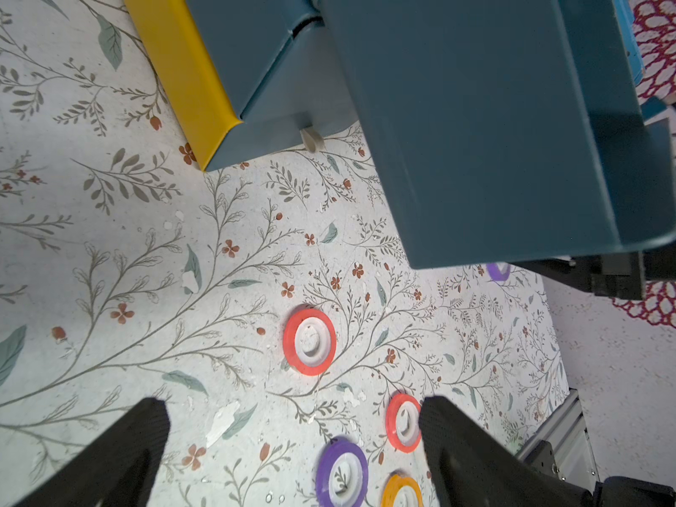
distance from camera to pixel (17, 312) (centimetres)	13.7
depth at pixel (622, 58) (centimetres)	19.6
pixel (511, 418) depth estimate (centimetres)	48.3
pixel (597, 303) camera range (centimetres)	66.1
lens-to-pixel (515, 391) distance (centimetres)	50.4
